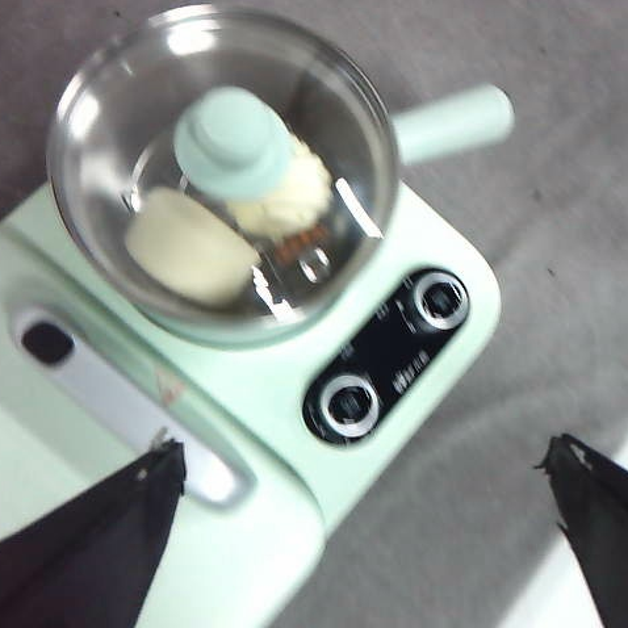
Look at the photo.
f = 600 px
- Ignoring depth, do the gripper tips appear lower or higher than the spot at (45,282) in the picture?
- lower
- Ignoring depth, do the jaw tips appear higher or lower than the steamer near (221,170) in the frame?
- lower
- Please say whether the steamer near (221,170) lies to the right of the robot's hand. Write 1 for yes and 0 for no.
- 0
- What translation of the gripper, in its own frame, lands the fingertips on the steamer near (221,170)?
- 6.2 cm left / 4.0 cm up / 14.8 cm forward
